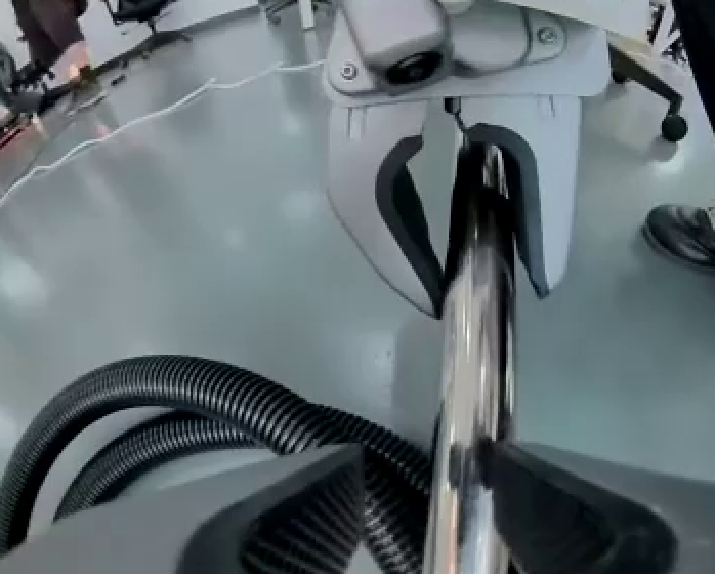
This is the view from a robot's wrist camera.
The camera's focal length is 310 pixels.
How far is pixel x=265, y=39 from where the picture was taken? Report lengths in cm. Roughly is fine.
133 centimetres
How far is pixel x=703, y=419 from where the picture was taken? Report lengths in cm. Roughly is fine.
15 centimetres
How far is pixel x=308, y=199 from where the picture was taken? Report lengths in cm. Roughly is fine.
41 centimetres
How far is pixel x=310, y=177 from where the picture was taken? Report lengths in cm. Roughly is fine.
44 centimetres
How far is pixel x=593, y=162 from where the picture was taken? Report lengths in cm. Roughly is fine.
38 centimetres
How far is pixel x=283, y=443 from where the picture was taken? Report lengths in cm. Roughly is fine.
17 centimetres
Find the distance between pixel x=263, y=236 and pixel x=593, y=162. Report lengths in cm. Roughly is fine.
50 centimetres
